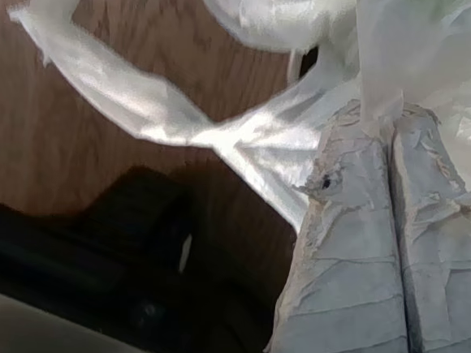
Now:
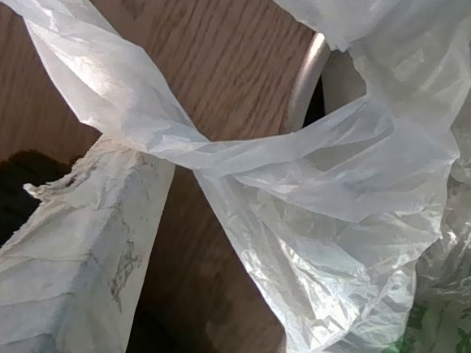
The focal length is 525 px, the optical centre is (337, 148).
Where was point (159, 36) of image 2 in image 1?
[225, 61]
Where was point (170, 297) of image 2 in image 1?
[265, 279]
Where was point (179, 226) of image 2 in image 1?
[262, 217]
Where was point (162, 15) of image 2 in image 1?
[224, 43]
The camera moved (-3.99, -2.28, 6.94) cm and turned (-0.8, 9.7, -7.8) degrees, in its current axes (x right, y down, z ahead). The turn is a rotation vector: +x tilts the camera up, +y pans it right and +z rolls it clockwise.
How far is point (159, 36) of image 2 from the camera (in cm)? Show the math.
Same point in image 1: (225, 61)
Lens distortion: small
With the camera's turn undone = (225, 61) rotated by (0.8, -9.7, 7.8) degrees = (142, 27)
Shift in x = 142 - 159 = -17 px
Pixels from centre = 142 - 337 = -195 px
Depth = (focal length * move right - pixels from centre * move ahead) / shift = (525 * (-3.99) - (-195) * 6.94) / (-17) = (-2094.75 - (-1353.3)) / (-17) = -741.45 / (-17) = 43.6 cm
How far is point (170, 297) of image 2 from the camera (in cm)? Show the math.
Same point in image 1: (265, 279)
Lens distortion: small
With the camera's turn undone = (265, 279) rotated by (0.8, -9.7, 7.8) degrees = (154, 259)
Shift in y = 259 - 297 = -38 px
Pixels from centre = 259 - 148 = 111 px
Depth = (focal length * move down - pixels from centre * move ahead) / shift = (525 * (-2.28) - 111 * 6.94) / (-38) = (-1197 - 770.34) / (-38) = -1967.34 / (-38) = 51.8 cm
